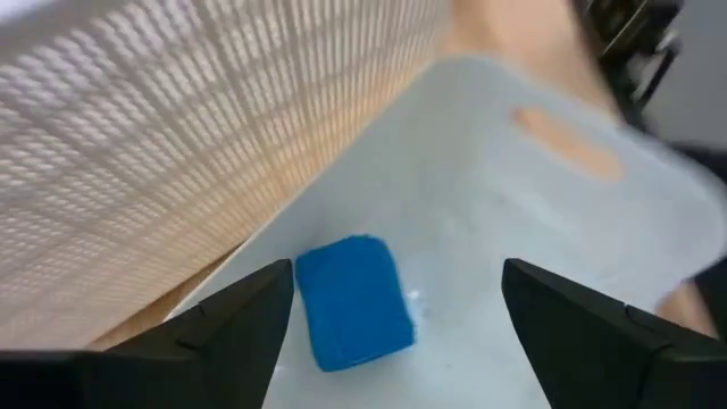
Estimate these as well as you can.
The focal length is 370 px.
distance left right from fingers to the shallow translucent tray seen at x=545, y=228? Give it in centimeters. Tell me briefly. Close to 10.1 cm right.
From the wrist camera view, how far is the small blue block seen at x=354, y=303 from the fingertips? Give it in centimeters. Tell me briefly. I'd put it at 6.2 cm.
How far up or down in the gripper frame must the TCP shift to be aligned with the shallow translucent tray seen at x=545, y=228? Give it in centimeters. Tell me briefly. Move 3.5 cm down.
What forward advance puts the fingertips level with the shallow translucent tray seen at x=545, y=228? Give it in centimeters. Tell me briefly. The shallow translucent tray seen at x=545, y=228: 11.4 cm.
